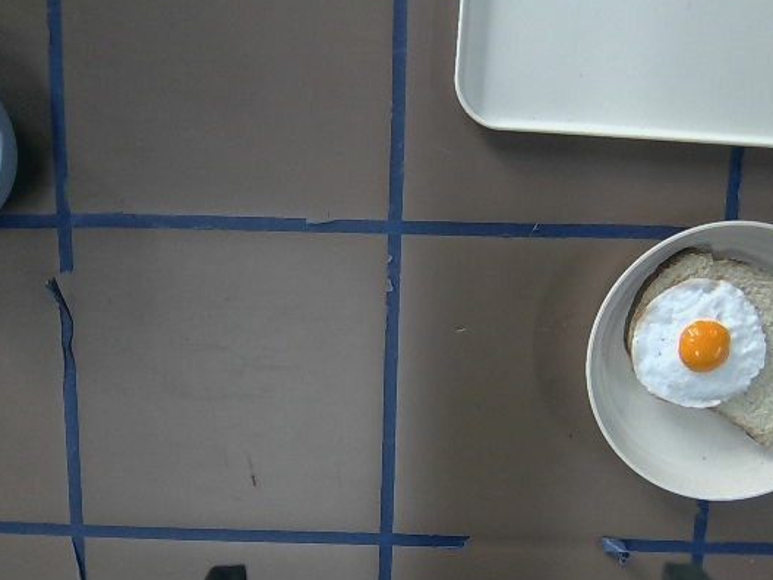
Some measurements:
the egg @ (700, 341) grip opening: 9 centimeters
